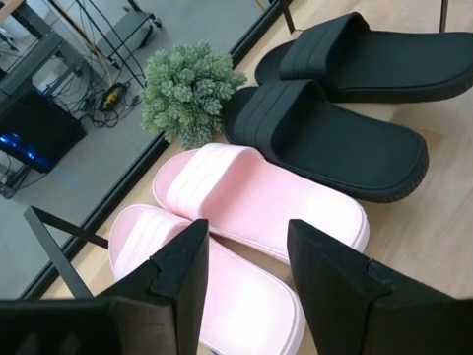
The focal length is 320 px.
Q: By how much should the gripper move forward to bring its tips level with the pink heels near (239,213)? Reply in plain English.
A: The forward distance from the fingertips along the gripper's pointing direction to the pink heels near (239,213) is 19.8 centimeters.
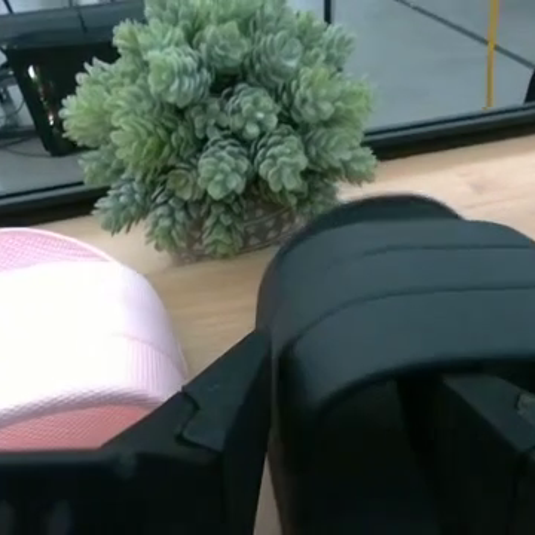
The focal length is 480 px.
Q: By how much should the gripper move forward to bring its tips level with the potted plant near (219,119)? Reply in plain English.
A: The forward distance from the fingertips along the gripper's pointing direction to the potted plant near (219,119) is 10.9 centimeters.
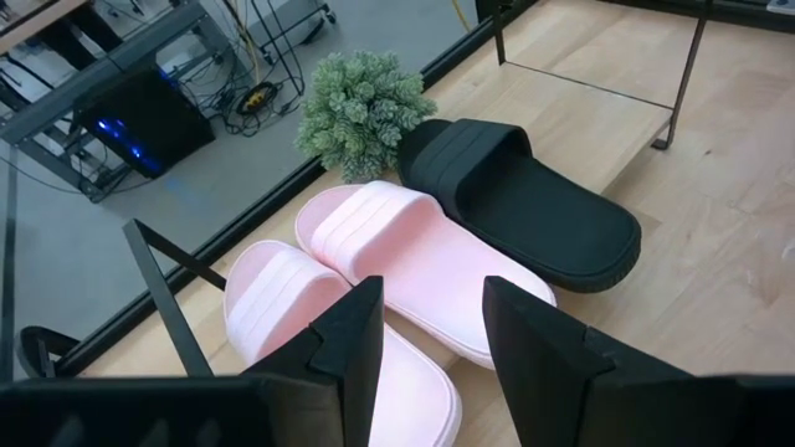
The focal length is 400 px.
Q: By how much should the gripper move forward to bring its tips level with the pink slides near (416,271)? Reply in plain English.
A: The forward distance from the fingertips along the gripper's pointing direction to the pink slides near (416,271) is 19.4 centimeters.
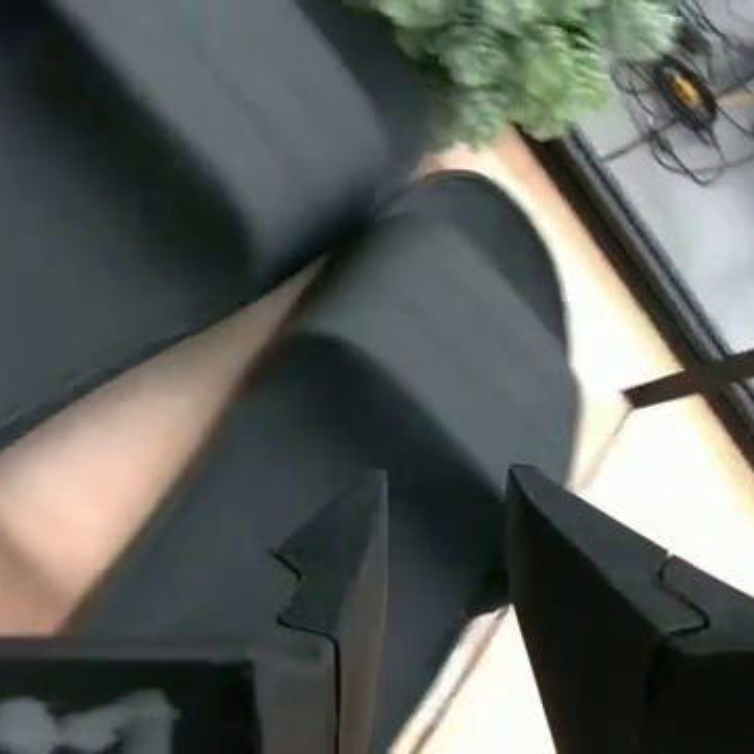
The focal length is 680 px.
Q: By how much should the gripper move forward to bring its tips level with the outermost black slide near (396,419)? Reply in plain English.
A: The forward distance from the fingertips along the gripper's pointing direction to the outermost black slide near (396,419) is 5.7 centimeters.
